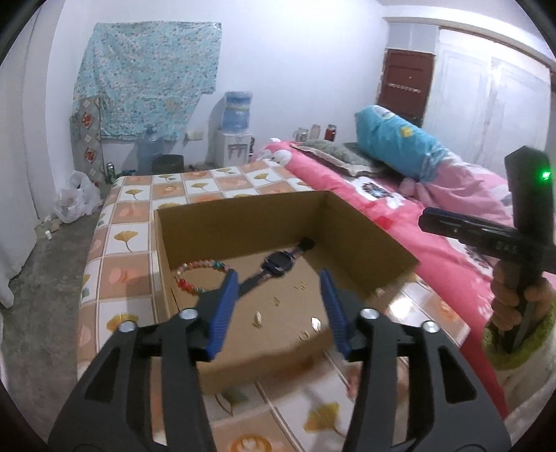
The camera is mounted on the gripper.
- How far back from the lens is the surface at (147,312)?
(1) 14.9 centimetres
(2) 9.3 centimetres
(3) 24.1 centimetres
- (3)
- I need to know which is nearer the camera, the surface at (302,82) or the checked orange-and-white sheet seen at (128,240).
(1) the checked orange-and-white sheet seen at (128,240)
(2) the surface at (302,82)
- (1)
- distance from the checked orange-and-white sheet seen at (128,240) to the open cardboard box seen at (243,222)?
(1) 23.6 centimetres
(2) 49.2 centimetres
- (1)
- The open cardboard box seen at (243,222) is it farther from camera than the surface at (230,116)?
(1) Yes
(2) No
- (2)
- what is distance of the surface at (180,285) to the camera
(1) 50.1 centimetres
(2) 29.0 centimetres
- (2)
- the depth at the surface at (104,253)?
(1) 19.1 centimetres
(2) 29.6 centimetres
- (2)
